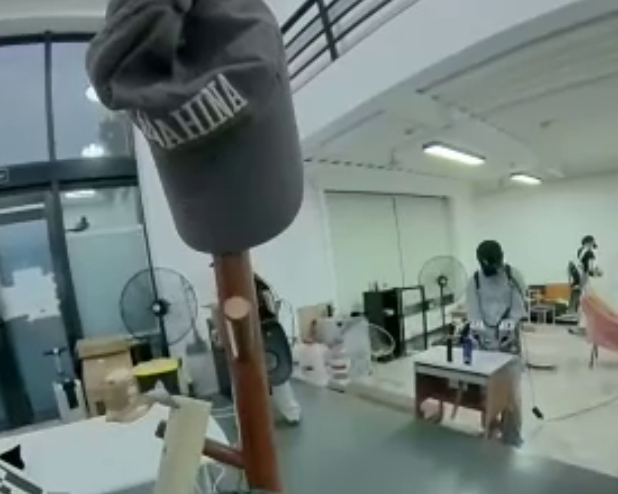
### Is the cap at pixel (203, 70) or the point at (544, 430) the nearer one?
That's the cap at pixel (203, 70).

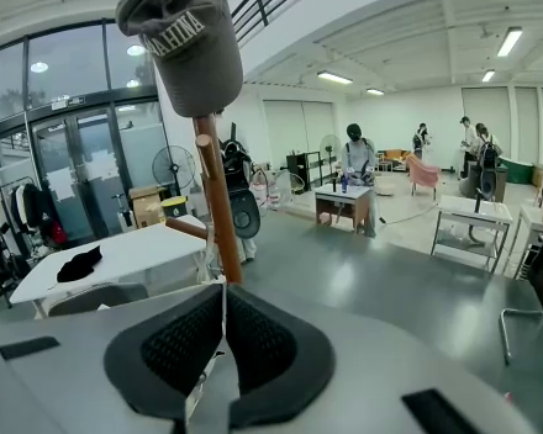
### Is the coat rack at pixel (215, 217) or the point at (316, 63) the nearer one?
That's the coat rack at pixel (215, 217).

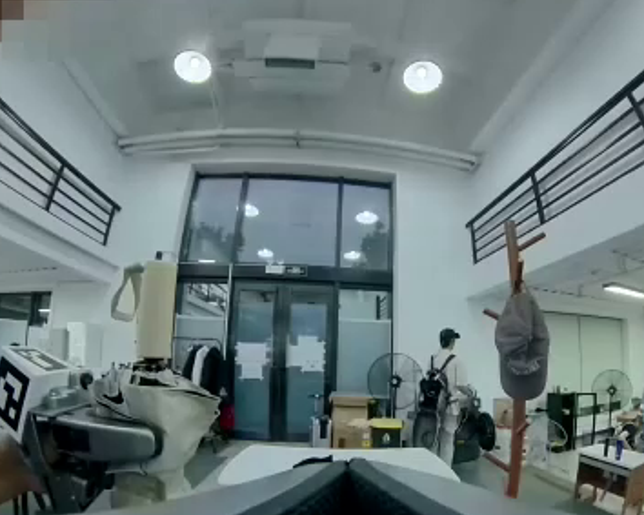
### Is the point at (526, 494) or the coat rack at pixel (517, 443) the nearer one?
That's the coat rack at pixel (517, 443).

